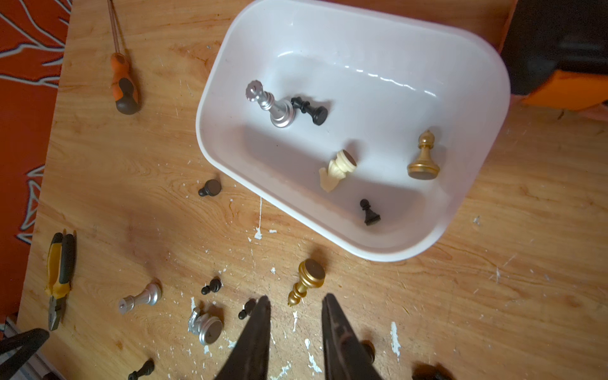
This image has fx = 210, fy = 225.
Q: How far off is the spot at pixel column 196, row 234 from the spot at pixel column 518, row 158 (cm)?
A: The real-world distance between the spot at pixel column 518, row 158 and the spot at pixel column 196, row 234 is approximately 36.5 centimeters.
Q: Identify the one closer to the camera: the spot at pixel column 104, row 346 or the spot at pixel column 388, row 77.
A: The nearer to the camera, of the spot at pixel column 104, row 346 and the spot at pixel column 388, row 77, is the spot at pixel column 388, row 77.
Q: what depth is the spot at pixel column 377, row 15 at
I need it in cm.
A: The spot at pixel column 377, row 15 lies at roughly 16.8 centimeters from the camera.
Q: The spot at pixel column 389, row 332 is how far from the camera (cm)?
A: Relative to the camera, the spot at pixel column 389, row 332 sits at a depth of 20.8 centimeters.
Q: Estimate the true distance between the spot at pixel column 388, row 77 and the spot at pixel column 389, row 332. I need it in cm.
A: The vector from the spot at pixel column 388, row 77 to the spot at pixel column 389, row 332 has a length of 23.7 centimeters.
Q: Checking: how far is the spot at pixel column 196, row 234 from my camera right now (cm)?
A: The distance between the lens and the spot at pixel column 196, row 234 is 30.6 centimeters.
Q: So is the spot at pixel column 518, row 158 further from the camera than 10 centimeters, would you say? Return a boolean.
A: true
